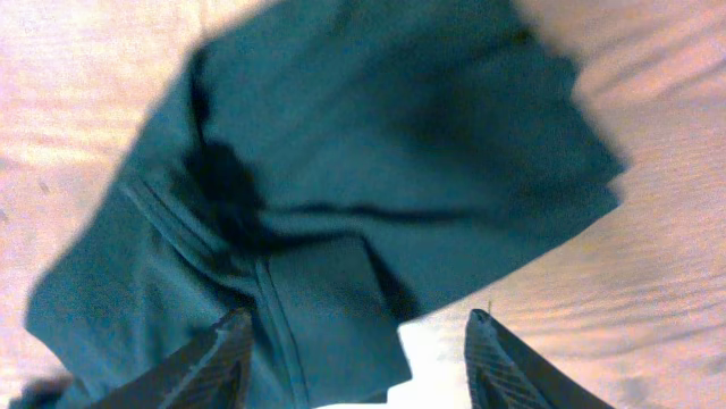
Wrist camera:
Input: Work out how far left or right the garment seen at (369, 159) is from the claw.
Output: 0.5 cm right.
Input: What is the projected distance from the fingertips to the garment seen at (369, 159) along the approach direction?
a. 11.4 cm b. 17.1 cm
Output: b
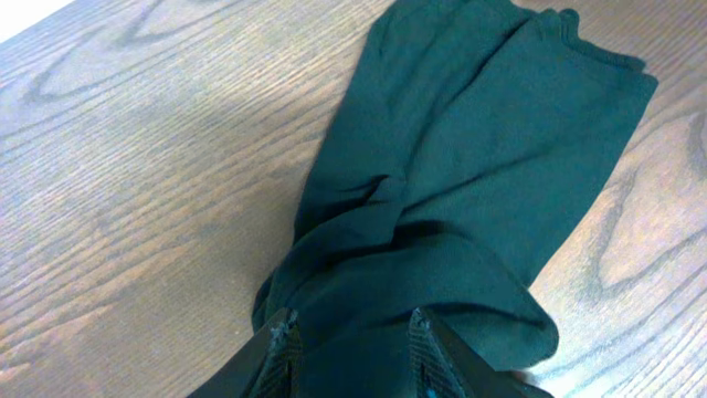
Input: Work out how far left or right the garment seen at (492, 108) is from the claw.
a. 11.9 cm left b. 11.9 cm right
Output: b
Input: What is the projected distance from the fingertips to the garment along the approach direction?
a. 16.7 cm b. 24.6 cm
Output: b
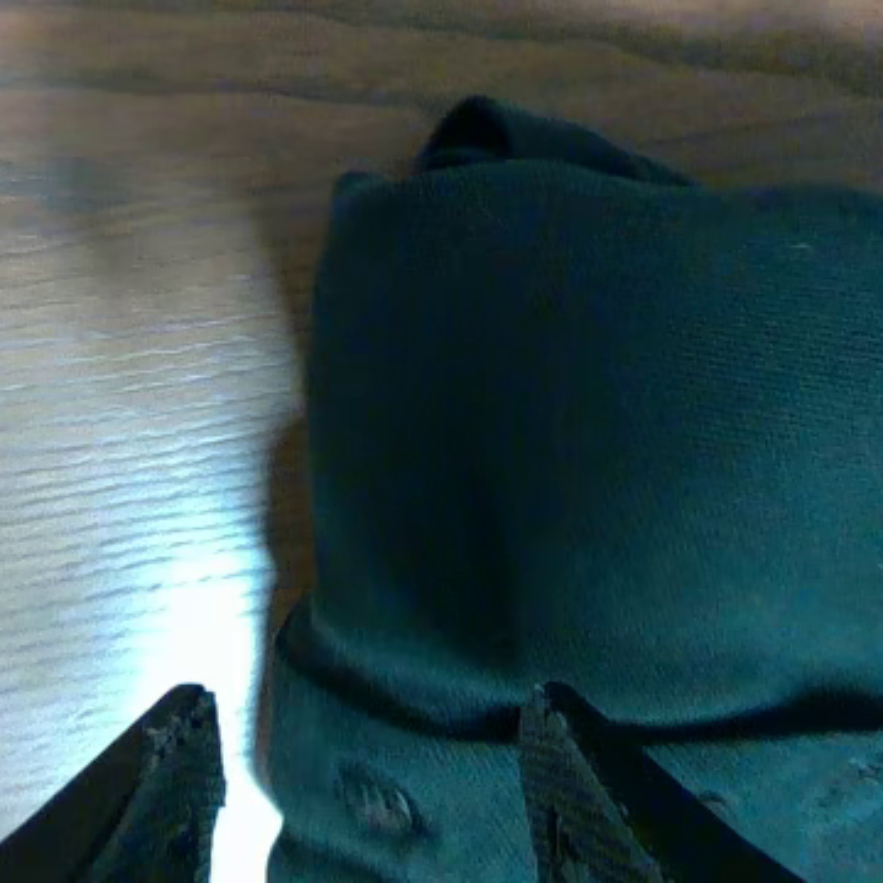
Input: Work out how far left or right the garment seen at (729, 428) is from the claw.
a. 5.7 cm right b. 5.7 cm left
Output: a
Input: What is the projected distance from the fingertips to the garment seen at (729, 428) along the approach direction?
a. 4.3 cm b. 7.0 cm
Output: a
